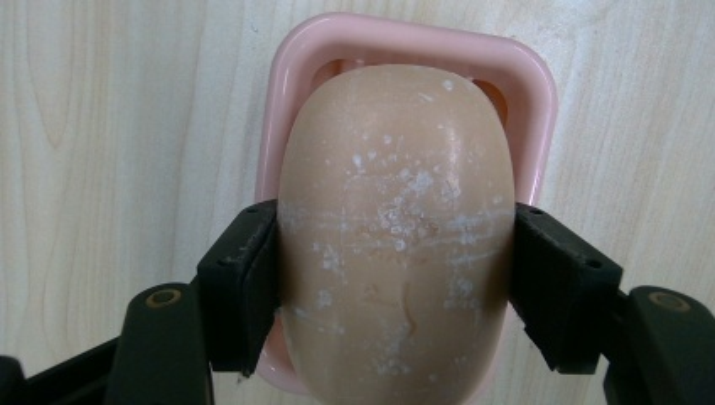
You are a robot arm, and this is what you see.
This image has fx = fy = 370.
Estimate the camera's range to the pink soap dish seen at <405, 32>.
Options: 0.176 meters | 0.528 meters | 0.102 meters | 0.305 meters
0.102 meters
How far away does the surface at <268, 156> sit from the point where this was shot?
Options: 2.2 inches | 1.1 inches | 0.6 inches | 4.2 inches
4.2 inches
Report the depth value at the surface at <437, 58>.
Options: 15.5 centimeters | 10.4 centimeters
10.4 centimeters
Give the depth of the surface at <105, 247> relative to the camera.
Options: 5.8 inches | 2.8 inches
5.8 inches
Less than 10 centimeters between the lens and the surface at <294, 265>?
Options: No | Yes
Yes
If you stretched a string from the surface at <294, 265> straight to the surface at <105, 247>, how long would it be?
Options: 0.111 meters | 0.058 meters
0.111 meters
